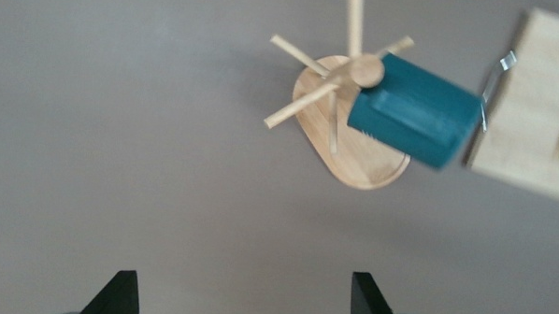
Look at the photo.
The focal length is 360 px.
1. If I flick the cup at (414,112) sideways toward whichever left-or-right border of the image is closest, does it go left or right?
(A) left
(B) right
(B) right
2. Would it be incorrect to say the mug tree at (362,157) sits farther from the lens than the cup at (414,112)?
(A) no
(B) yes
(A) no
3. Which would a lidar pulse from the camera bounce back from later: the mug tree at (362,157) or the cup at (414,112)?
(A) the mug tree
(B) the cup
(A) the mug tree
